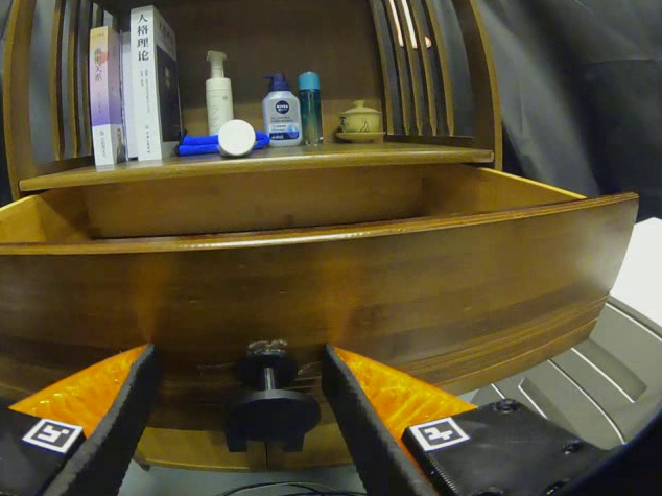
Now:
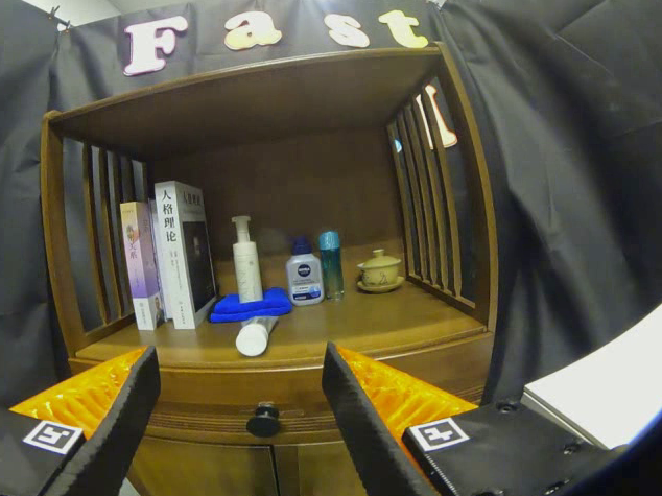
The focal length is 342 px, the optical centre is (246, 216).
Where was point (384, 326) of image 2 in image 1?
[378, 150]
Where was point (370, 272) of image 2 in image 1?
[351, 117]
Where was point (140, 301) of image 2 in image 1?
[101, 129]
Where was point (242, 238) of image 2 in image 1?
[217, 74]
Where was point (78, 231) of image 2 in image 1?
[33, 106]
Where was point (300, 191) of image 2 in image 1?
[276, 45]
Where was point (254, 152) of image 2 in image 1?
[231, 8]
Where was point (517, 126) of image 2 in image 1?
[492, 43]
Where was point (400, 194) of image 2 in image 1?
[379, 58]
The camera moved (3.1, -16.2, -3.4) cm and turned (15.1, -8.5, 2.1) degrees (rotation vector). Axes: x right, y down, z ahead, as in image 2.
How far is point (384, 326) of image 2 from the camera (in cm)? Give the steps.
Match in image 1: (378, 150)
Lens distortion: too large to triangulate
Depth by eye ≈ 39.9 cm
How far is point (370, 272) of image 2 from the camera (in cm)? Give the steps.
Match in image 1: (351, 117)
Lens distortion: too large to triangulate
Depth by eye ≈ 56.7 cm
